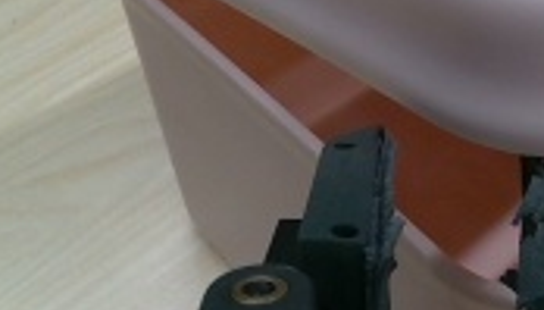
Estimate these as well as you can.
<question>How much distance separates the camera from the point at column 489, row 39 (cm)?</question>
<answer>Roughly 8.9 centimeters from the viewpoint.</answer>
<question>Depth ordering question: the point at column 114, row 195 in front of the point at column 520, row 64 relative to the camera? (yes/no)</question>
<answer>No.</answer>
<question>How far does the point at column 82, row 189 lie from the point of view of this shot (cm)?</question>
<answer>The point at column 82, row 189 sits about 29.3 centimeters away.</answer>
<question>From this vantage point, how far off is the point at column 254, row 280 (cm)?</question>
<answer>7.5 centimeters.</answer>
